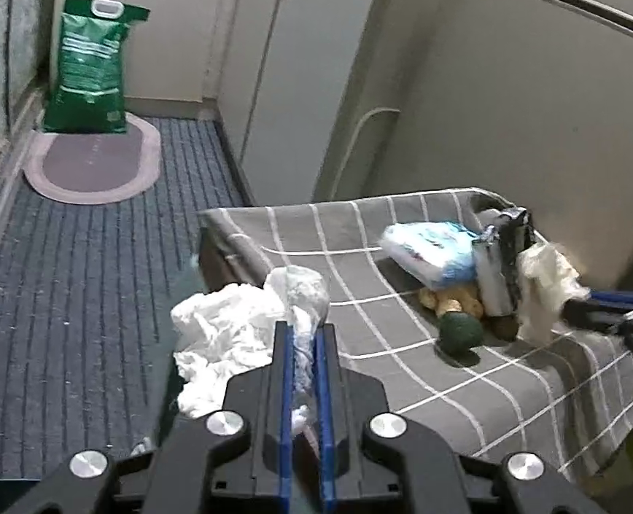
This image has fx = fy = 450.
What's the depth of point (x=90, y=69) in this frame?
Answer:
~110.5 cm
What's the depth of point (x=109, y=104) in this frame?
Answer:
~118.7 cm
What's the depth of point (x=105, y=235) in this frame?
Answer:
~89.3 cm
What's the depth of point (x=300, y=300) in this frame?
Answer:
~12.8 cm
